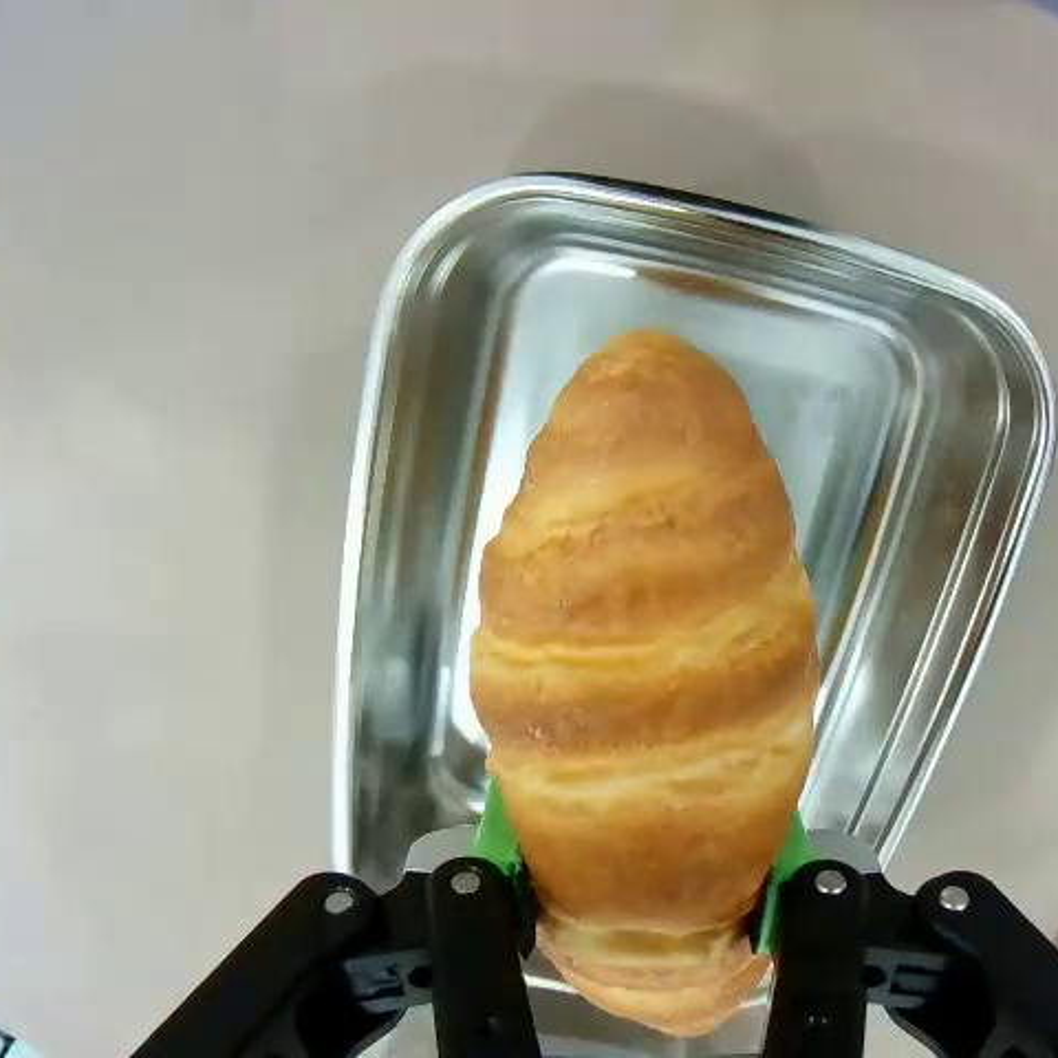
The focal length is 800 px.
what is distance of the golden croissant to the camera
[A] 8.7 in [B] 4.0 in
B
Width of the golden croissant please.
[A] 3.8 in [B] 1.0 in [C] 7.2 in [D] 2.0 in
D
